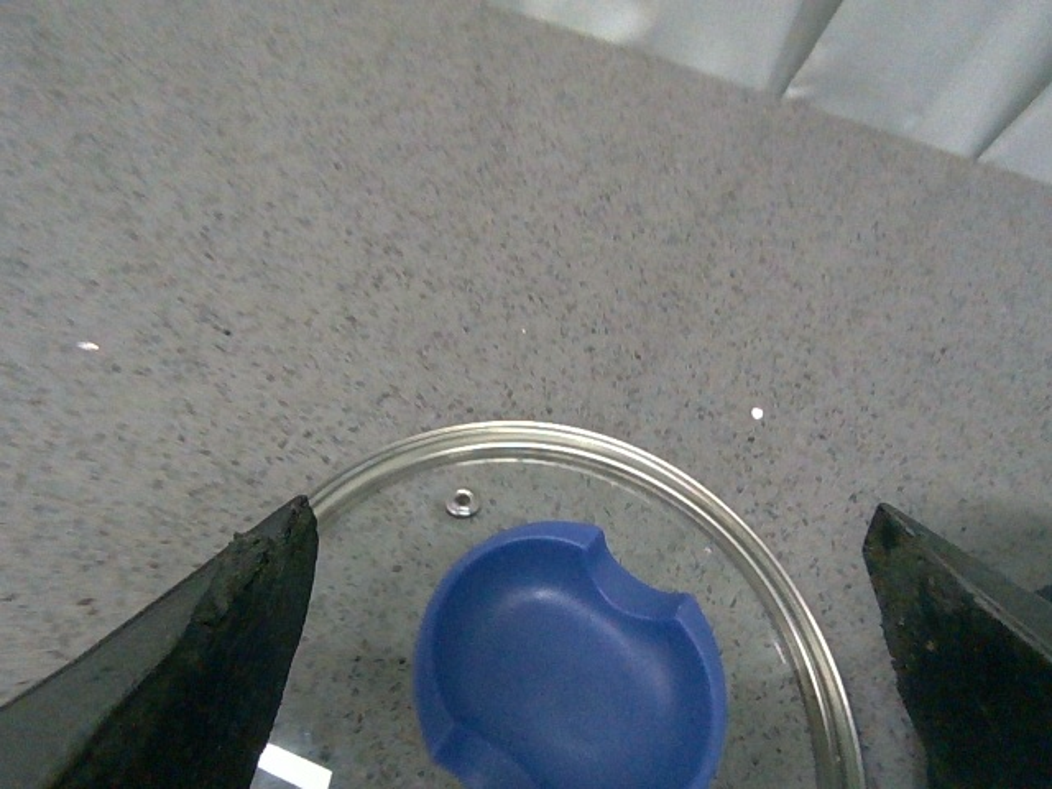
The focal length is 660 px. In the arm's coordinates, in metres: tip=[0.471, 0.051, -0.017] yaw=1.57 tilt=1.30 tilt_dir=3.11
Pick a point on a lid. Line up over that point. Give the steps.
Lid: pixel (403, 513)
Spot straight below the gripper: (550, 624)
Offset right in the image: about -0.034 m
Offset up in the image: about 0.052 m
Image right, in the arm's axes = (cos(yaw), sin(yaw)) = (cos(1.57), sin(1.57)) = (0.001, 1.000)
Image up, in the arm's axes = (-sin(yaw), cos(yaw)) = (-1.000, 0.001)
Move = offset right * image right + offset up * image up = -0.034 * (0.001, 1.000) + 0.052 * (-1.000, 0.001) = (-0.052, -0.034) m
Goal = tip + move = (0.471, 0.051) + (-0.052, -0.034) = (0.419, 0.017) m
Distance to move = sqrt((-0.052)^2 + (-0.034)^2) = 0.062 m
Already lined up (within 0.02 m)? 0.062 >= 0.02, so no
